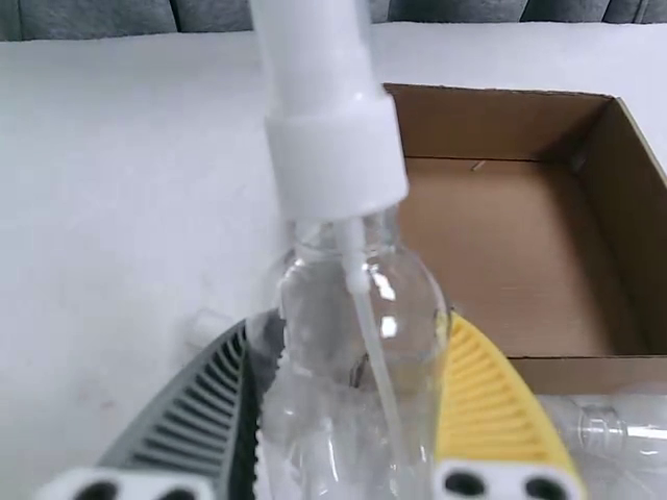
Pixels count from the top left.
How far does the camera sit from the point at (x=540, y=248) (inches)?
Estimated at 10.6 inches.
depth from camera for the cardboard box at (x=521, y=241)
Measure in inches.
The cardboard box at (x=521, y=241) sits about 10.7 inches away.
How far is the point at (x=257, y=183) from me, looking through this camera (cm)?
Estimated at 29.9 centimeters.
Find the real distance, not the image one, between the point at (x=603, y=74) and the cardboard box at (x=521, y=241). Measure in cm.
Looks like 23.0 centimeters.
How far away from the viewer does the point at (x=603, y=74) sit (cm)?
It's roughly 40.2 centimeters from the lens.
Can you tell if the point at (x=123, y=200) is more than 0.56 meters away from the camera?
no
